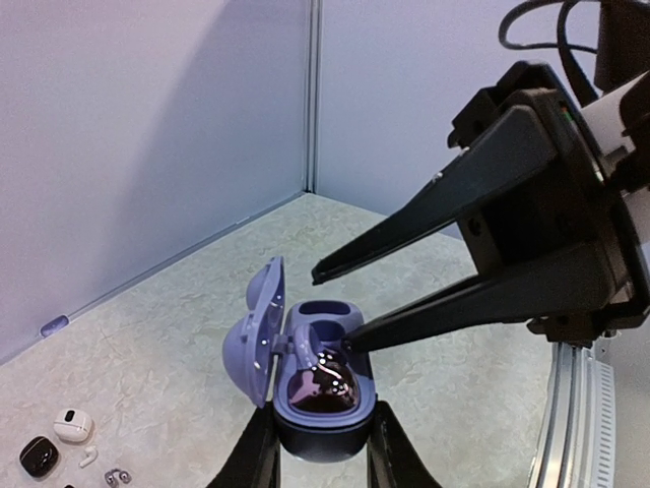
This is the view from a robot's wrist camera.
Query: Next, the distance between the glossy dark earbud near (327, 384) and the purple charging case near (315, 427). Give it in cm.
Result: 1.1 cm
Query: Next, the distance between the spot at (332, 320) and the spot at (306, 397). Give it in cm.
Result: 3.7 cm
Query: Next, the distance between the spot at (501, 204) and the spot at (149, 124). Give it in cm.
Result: 61.8 cm
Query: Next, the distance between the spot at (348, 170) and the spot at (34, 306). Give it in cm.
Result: 84.1 cm
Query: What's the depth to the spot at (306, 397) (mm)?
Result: 78 mm
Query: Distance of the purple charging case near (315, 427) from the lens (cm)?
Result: 7.4 cm
